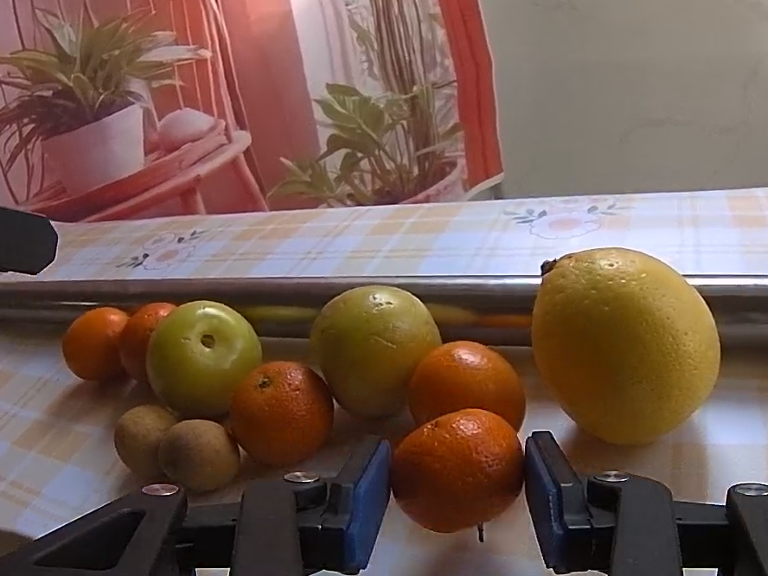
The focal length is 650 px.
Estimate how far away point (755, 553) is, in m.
0.069
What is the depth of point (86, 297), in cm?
32.3
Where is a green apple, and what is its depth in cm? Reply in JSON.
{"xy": [206, 346], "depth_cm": 23.3}
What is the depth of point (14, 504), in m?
0.215
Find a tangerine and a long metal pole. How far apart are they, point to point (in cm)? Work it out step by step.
Tangerine: at (455, 470), depth ≈ 13.4 cm
Long metal pole: at (758, 310), depth ≈ 21.3 cm
Difference across the image ≈ 11.2 cm
Depth difference = 21.3 − 13.4 = 7.9 cm
Total distance = √(difference across the image² + depth difference²) = √(11.2² + 7.9²) = 13.7 cm
